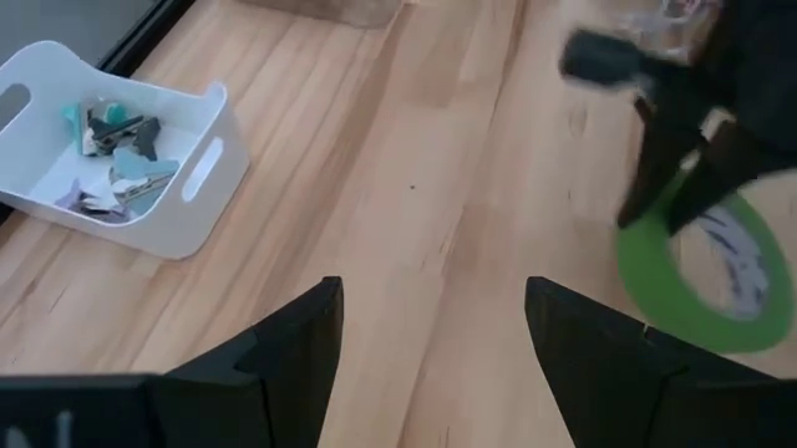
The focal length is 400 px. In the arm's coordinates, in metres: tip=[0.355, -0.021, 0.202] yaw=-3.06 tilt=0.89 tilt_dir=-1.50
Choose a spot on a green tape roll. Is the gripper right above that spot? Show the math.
Green tape roll: at (745, 331)
Where the gripper would land: (412, 404)
Gap right in the picture ≈ 0.198 m
Gap up in the picture ≈ 0.032 m
Picture right, in the arm's axes = (cos(yaw), sin(yaw)) = (cos(-3.06), sin(-3.06)) = (-0.997, -0.082)
Picture up, in the arm's axes = (-sin(yaw), cos(yaw)) = (0.082, -0.997)
Move = gap right * picture right + gap up * picture up = 0.198 * (-0.997, -0.082) + 0.032 * (0.082, -0.997) = (-0.195, -0.048) m
Goal = tip + move = (0.355, -0.021) + (-0.195, -0.048) = (0.160, -0.069) m
Length of the move = sqrt((-0.195)^2 + (-0.048)^2) = 0.201 m
Lined up (within 0.02 m)? 0.201 >= 0.02, so no
